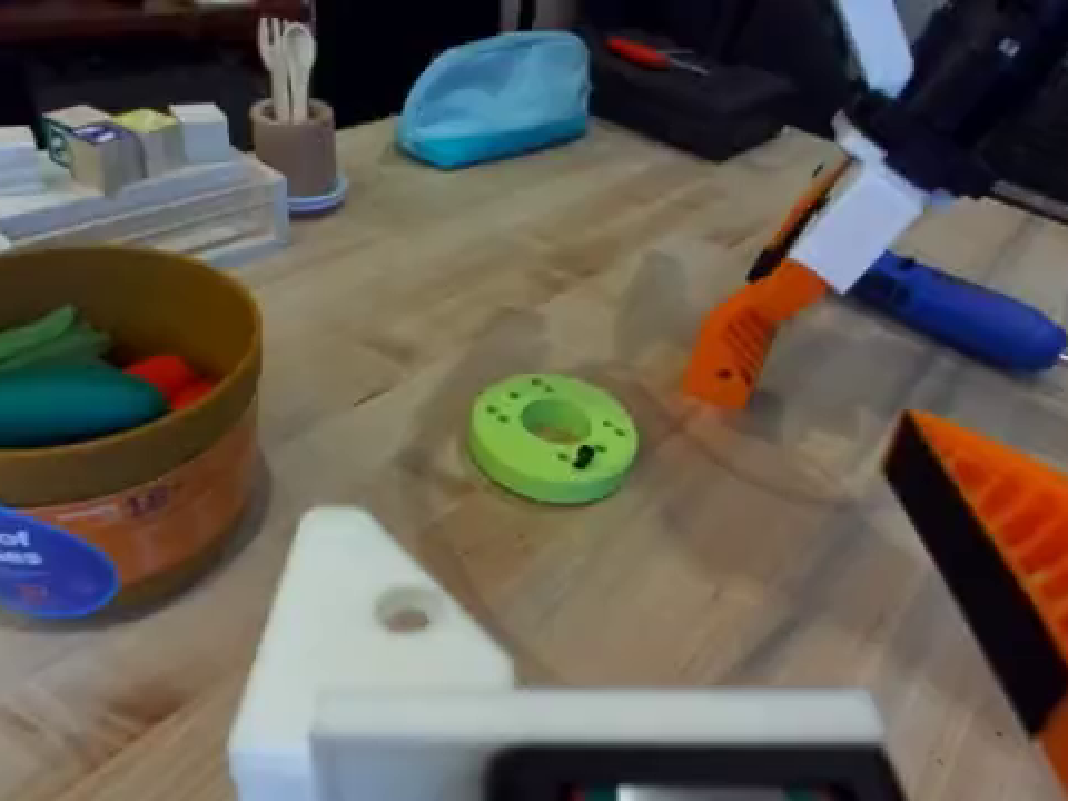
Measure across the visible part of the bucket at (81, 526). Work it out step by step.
Actual size ≈ 15.2 cm
Edge pixels: (50, 250), (50, 615)
Apparent size = 615 − 250 = 365 px
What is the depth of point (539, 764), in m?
0.08
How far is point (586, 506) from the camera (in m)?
0.41
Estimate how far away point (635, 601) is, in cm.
36.2
